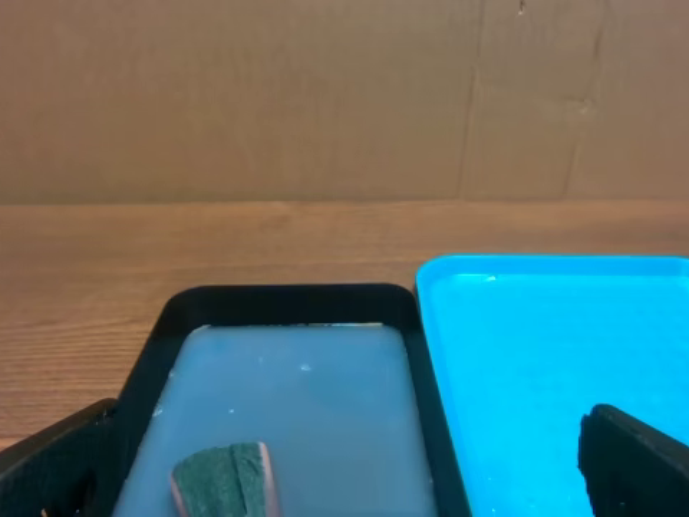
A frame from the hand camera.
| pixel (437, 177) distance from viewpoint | 61 cm |
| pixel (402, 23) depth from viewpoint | 52 cm |
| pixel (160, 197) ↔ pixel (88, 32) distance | 20 cm |
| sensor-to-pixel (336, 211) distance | 59 cm |
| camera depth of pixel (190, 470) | 24 cm |
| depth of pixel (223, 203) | 61 cm |
